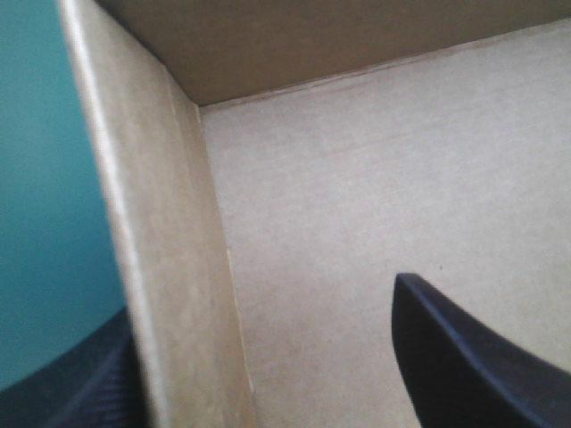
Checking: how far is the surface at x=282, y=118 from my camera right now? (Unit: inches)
The camera is 7.5in from the surface at x=282, y=118.

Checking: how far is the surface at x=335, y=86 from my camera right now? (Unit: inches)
The camera is 7.6in from the surface at x=335, y=86.

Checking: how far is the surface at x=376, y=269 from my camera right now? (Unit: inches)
The camera is 7.2in from the surface at x=376, y=269.

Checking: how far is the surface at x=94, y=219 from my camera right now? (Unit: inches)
The camera is 7.4in from the surface at x=94, y=219.

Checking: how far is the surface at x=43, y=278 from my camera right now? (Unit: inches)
The camera is 7.2in from the surface at x=43, y=278.

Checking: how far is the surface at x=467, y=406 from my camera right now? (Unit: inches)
The camera is 3.0in from the surface at x=467, y=406.

